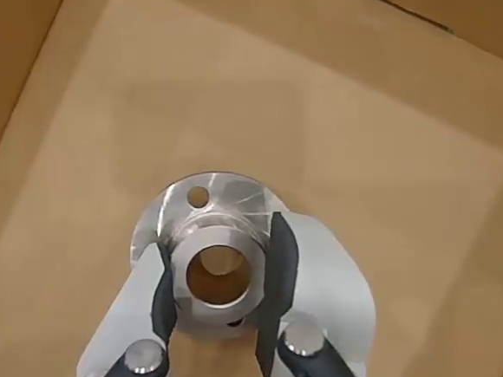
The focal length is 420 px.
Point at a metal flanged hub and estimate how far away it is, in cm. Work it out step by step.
Location: (211, 220)
Edge pixels: (181, 328), (222, 173)
Size in pixels = √((222 − 181)² + (328 − 173)²) = 160 px
Real size ≈ 5.0 cm
Distance = focal length × real size ÷ size in pixels = 420 × 5.0 ÷ 160 = 13.1 cm
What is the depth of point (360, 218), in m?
0.14
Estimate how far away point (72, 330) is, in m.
0.15
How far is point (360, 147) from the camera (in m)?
0.14
